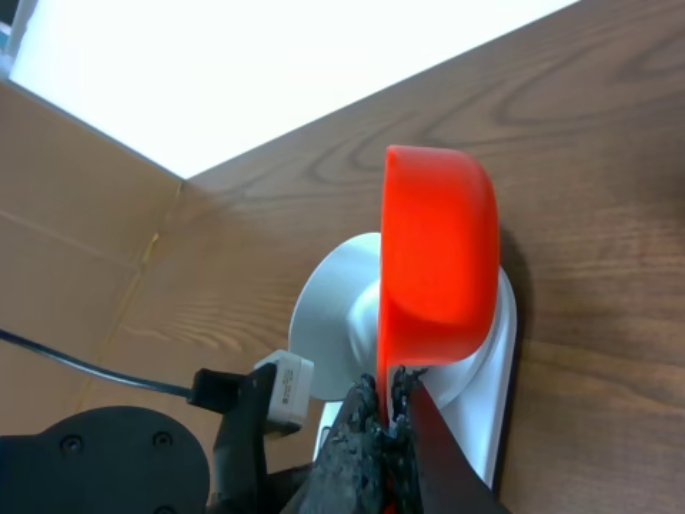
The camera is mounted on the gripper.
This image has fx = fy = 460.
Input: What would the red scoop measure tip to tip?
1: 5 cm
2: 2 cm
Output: 1
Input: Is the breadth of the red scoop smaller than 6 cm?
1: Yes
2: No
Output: 1
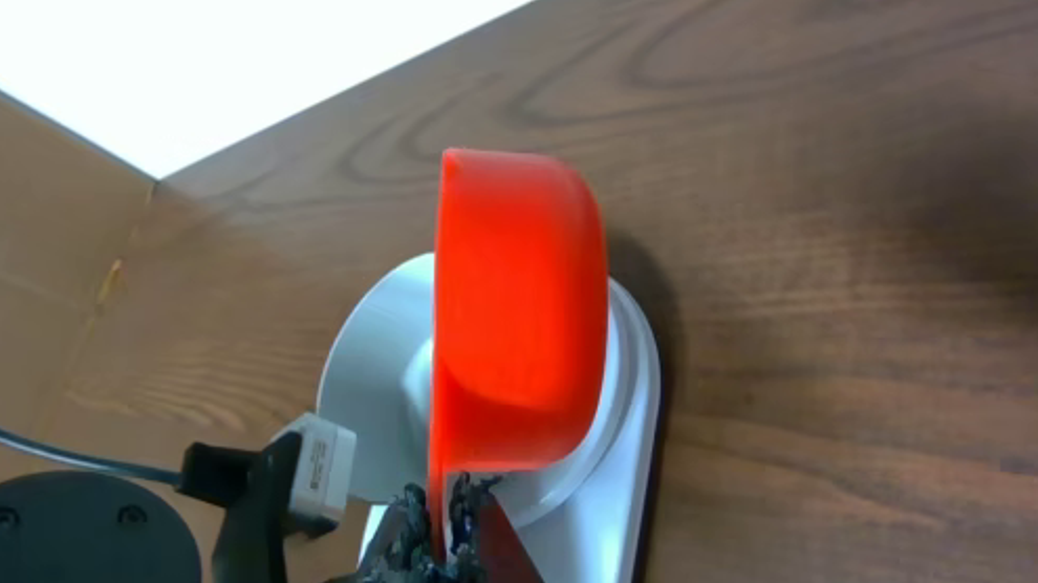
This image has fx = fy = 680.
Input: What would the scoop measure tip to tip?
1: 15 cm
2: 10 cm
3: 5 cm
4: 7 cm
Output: 3
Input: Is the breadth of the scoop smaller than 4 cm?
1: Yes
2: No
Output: 1
